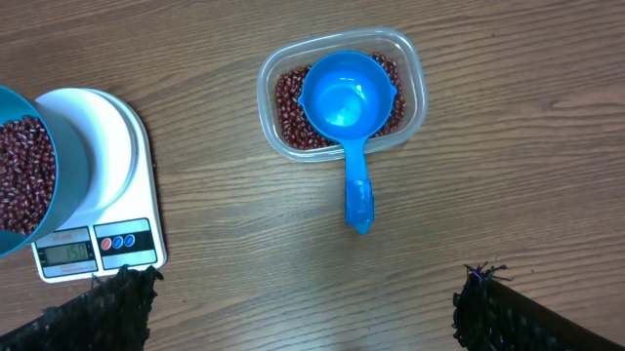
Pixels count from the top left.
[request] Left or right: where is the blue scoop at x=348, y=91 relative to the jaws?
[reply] right
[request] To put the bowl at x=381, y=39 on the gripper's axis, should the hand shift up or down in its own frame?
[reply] up
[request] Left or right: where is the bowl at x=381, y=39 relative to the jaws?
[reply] right
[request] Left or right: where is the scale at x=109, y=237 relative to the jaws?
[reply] left
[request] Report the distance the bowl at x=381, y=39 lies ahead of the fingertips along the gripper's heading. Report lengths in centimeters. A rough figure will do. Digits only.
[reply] 26
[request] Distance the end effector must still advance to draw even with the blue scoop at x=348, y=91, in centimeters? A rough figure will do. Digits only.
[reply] 27
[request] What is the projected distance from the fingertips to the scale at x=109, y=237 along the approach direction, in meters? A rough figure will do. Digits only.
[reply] 0.23
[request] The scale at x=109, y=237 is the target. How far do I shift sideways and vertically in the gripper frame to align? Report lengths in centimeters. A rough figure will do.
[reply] 23 left, 15 down
